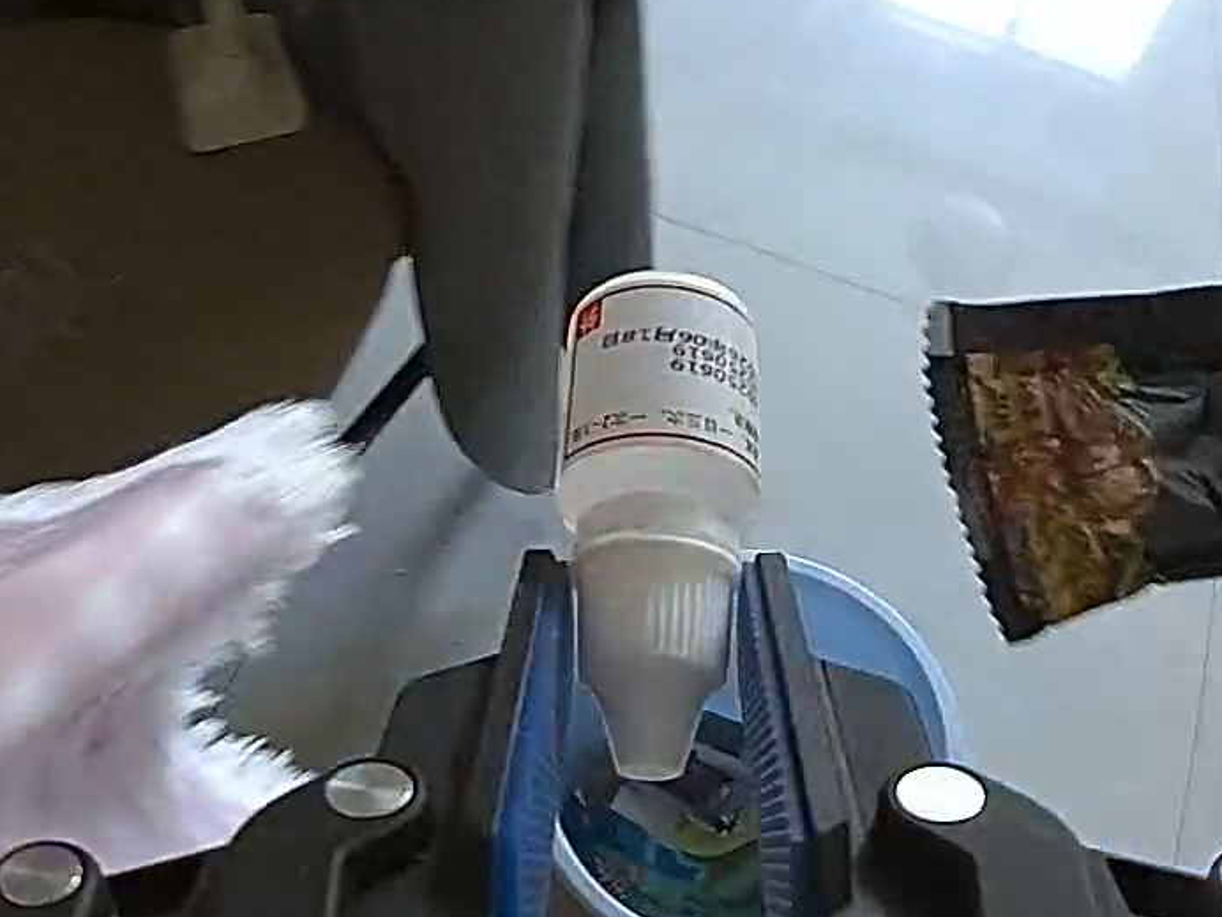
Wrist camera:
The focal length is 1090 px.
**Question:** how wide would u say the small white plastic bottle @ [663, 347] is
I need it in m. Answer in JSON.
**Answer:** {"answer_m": 0.020}

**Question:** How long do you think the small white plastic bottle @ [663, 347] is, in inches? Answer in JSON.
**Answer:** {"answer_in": 2.4}

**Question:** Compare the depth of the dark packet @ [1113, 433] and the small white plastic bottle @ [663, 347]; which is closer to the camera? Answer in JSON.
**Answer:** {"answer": "small white plastic bottle"}

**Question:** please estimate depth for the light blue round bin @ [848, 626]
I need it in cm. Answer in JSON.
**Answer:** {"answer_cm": 62.6}

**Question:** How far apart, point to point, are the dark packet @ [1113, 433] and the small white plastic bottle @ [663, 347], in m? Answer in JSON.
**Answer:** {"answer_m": 0.079}

